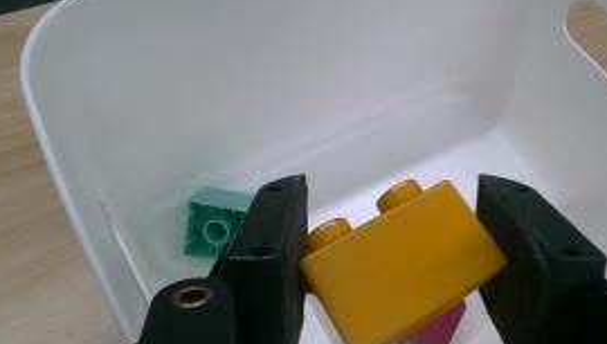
sensor-to-pixel (109, 167) distance: 8.4 inches
farther from lens, pixel (336, 309) or pixel (345, 109): pixel (345, 109)
est. distance pixel (336, 309) to pixel (426, 57): 9.8 inches
pixel (66, 248)/pixel (109, 93) closer to camera: pixel (109, 93)
pixel (426, 57) camera distance: 11.9 inches
pixel (259, 122) distance to camera: 10.6 inches
